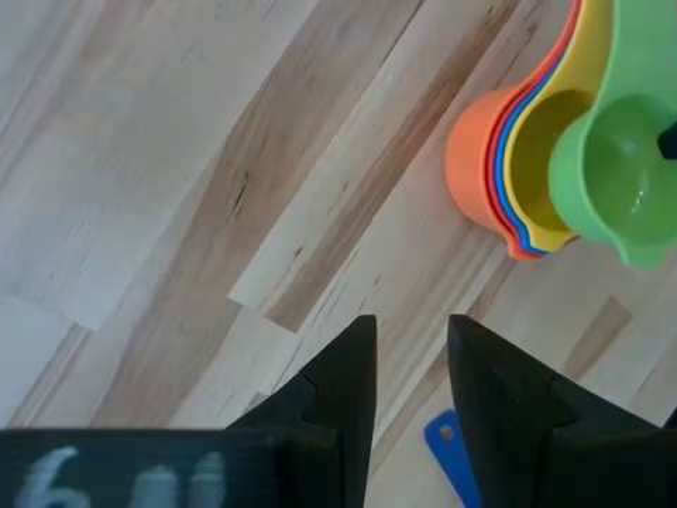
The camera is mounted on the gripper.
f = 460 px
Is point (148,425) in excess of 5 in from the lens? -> yes
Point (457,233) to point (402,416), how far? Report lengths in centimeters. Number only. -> 12.4
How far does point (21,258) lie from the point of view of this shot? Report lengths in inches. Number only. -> 8.8
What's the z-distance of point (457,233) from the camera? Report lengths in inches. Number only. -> 10.8
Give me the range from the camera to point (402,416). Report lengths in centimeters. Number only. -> 29.4
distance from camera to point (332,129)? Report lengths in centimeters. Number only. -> 24.3
